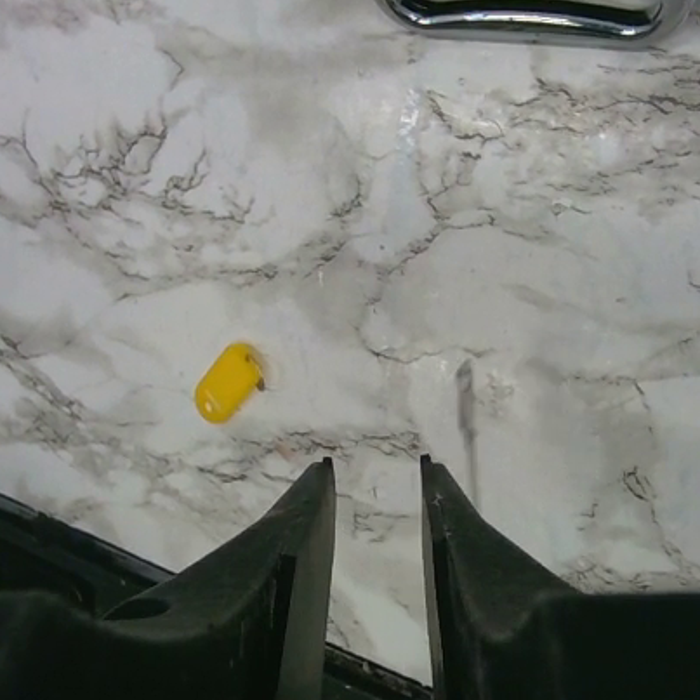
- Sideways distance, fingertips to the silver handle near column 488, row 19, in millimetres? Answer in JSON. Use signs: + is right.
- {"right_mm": 35}
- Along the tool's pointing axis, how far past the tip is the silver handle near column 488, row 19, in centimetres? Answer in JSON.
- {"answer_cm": 15.5}
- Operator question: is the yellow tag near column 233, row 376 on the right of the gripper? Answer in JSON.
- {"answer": false}
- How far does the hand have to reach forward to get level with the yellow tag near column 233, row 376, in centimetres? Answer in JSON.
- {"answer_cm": 12.5}
